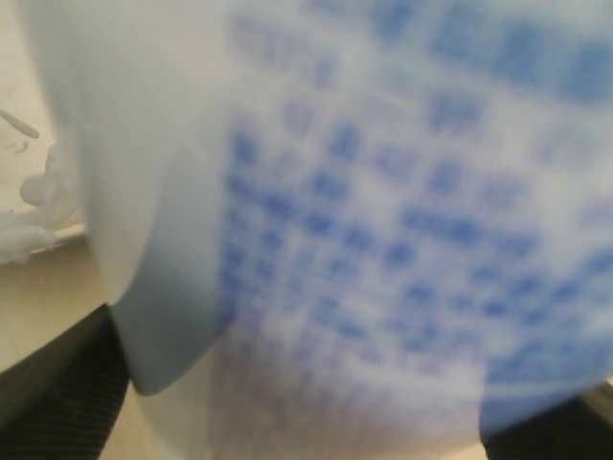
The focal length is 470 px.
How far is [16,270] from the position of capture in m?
0.136

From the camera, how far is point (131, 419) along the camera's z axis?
0.404 feet

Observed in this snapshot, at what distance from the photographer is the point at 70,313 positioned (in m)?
0.134

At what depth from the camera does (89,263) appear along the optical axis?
0.473 feet

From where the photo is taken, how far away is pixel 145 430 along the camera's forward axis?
0.405ft

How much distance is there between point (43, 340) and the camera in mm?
128
